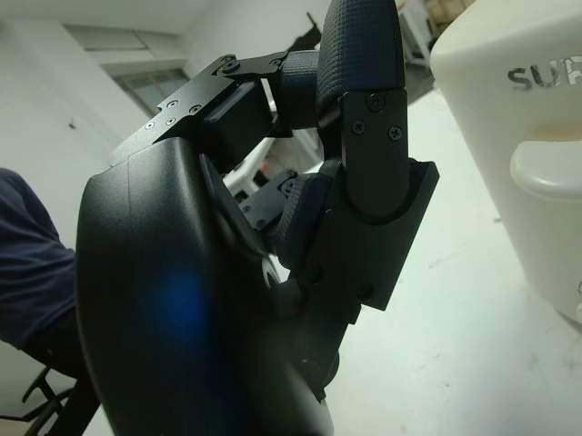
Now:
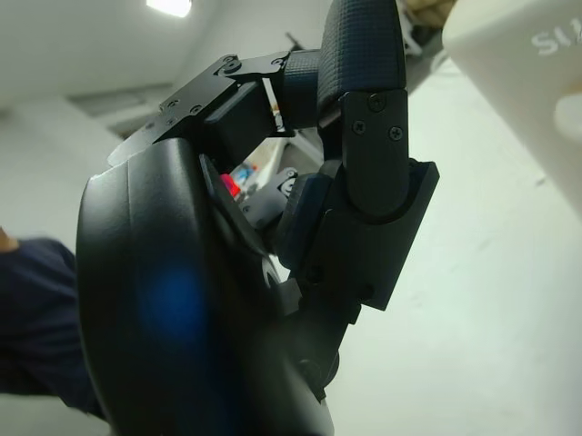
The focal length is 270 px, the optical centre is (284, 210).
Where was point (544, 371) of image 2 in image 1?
[452, 400]
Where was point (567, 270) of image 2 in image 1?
[499, 310]
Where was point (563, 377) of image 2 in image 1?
[468, 410]
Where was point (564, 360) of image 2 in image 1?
[473, 394]
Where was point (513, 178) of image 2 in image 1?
[475, 211]
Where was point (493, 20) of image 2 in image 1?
[476, 44]
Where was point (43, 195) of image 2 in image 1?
[18, 122]
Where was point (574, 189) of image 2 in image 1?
[520, 235]
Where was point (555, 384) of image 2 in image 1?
[459, 415]
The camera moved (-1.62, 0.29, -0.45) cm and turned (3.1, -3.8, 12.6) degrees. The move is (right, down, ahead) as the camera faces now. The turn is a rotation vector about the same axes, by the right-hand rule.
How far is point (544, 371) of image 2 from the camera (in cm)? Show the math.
Same point in image 1: (452, 400)
Lens distortion: too large to triangulate
Depth by eye ≈ 15.1 cm
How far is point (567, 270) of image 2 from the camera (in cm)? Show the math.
Same point in image 1: (499, 310)
Lens distortion: too large to triangulate
Depth by eye ≈ 16.9 cm
